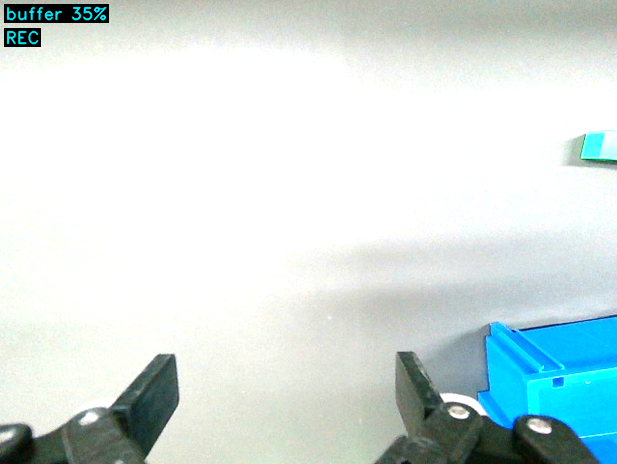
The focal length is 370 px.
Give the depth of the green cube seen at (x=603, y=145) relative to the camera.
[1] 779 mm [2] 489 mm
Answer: 2
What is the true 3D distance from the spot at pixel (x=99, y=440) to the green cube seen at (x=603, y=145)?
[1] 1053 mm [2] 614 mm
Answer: 2
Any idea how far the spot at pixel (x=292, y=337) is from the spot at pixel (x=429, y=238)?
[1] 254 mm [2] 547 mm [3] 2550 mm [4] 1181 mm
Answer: 1
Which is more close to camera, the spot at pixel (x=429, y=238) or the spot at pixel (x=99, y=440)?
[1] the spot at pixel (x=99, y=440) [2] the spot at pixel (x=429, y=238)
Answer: 1
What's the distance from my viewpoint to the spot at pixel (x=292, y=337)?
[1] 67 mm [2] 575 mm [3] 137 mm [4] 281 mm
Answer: 2
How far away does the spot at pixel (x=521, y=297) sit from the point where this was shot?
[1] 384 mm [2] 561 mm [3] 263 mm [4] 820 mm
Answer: 2
